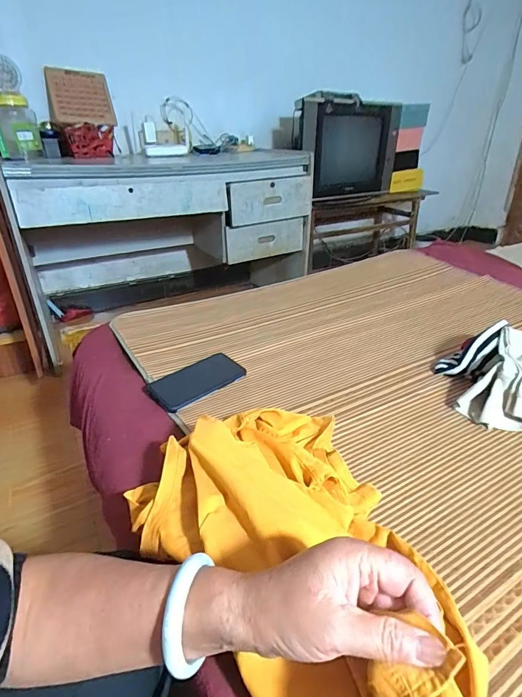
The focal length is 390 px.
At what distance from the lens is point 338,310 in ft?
3.001

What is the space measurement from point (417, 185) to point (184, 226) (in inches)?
52.66

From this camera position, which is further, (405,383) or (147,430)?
(405,383)

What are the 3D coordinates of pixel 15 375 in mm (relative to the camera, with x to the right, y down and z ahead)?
(-936, 104, 1473)

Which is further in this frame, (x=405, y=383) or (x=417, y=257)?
(x=417, y=257)

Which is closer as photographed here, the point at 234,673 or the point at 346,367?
the point at 234,673

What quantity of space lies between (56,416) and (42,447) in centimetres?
14.5

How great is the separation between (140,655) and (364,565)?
17.3 centimetres

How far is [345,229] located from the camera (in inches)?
86.60

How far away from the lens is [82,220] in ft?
4.365

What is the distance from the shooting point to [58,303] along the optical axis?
197.1cm

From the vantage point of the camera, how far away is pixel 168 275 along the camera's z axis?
2.053 meters

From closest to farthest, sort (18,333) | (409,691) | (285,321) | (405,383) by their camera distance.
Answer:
(409,691), (405,383), (285,321), (18,333)

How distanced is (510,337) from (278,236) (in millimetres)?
1159

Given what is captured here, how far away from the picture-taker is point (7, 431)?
122.2 centimetres

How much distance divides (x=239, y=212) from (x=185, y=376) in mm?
1037

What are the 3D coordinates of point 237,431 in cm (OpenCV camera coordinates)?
(-3.1, 11.3, 52.3)

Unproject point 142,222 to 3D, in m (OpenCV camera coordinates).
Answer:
(-0.457, -0.486, 1.493)

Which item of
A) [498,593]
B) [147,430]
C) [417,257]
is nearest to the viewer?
[498,593]

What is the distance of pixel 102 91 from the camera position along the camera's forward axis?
5.019 ft

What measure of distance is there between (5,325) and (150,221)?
66.3 cm

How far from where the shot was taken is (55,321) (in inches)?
76.80

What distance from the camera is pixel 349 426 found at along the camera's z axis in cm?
57.6
